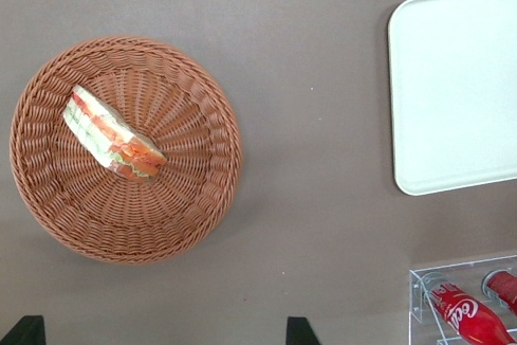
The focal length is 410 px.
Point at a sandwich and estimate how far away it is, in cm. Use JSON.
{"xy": [112, 133], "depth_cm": 45.8}
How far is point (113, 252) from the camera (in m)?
0.554
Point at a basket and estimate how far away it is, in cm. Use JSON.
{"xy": [53, 201], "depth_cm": 55.7}
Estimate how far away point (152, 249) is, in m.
0.559
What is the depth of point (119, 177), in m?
0.569
